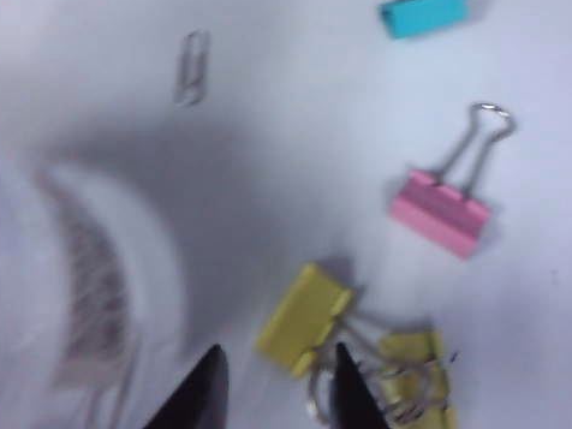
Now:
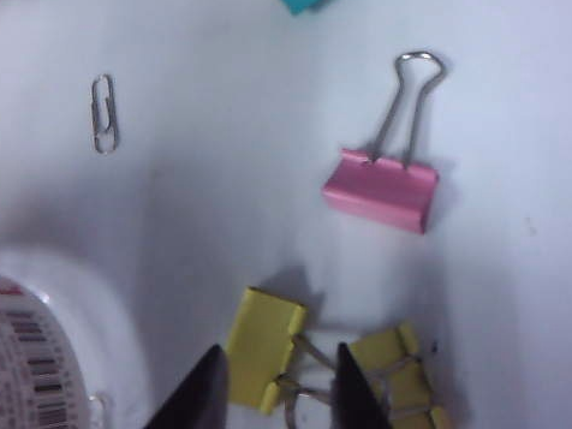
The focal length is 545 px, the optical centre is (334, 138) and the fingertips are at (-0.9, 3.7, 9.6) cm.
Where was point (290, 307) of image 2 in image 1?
[337, 290]
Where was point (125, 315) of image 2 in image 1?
[176, 257]
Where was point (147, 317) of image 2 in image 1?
[196, 265]
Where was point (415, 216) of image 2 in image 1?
[463, 242]
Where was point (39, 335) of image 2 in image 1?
[107, 254]
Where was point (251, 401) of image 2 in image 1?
[287, 362]
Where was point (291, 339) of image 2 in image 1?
[330, 319]
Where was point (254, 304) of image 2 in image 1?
[311, 279]
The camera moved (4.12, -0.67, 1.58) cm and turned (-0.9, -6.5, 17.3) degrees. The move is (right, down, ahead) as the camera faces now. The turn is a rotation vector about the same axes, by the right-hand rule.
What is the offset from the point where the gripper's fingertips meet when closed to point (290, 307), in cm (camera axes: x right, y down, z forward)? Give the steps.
Match in image 1: (337, 290)
Lens distortion: small
Without the rotation = (337, 290) rotated by (0.9, 6.5, -17.3) degrees = (442, 266)
Shift in x = 442 - 290 = 152 px
Pixels from centre = 442 - 334 = 108 px
Depth = (focal length * move right - pixels from centre * move ahead) / shift = (545 * 4.12 - 108 * 1.58) / 152 = (2245.4 - 170.64) / 152 = 2074.76 / 152 = 13.6 cm
Right of the camera = (x - centre x) * depth / focal length = (290 - 334) * 13.6 / 545 = -1.1 cm
Down from the camera = (y - centre y) * depth / focal length = (307 - 138) * 13.6 / 545 = 4.2 cm
Offset = (right, down, depth) - fingertips = (-1.1, 4.2, 13.6) - (-0.9, 3.7, 9.6) = (-0.2, 0.5, 4.0) cm
Would closing now pinch that exact spot? no
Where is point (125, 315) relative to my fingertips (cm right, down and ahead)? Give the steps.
Match in image 1: (176, 257)
Lens distortion: small
Without the rotation = (176, 257) rotated by (0.9, 6.5, -17.3) degrees = (280, 277)
Shift in x = 280 - 125 = 155 px
Pixels from centre = 280 - 334 = -54 px
Depth = (focal length * move right - pixels from centre * move ahead) / shift = (545 * 4.12 - (-54) * 1.58) / 155 = (2245.4 - (-85.32)) / 155 = 2330.72 / 155 = 15.0 cm
Right of the camera = (x - centre x) * depth / focal length = (125 - 334) * 15.0 / 545 = -5.8 cm
Down from the camera = (y - centre y) * depth / focal length = (315 - 138) * 15.0 / 545 = 4.9 cm
Offset = (right, down, depth) - fingertips = (-5.8, 4.9, 15.0) - (-0.9, 3.7, 9.6) = (-4.9, 1.2, 5.4) cm
Would closing now pinch that exact spot? no
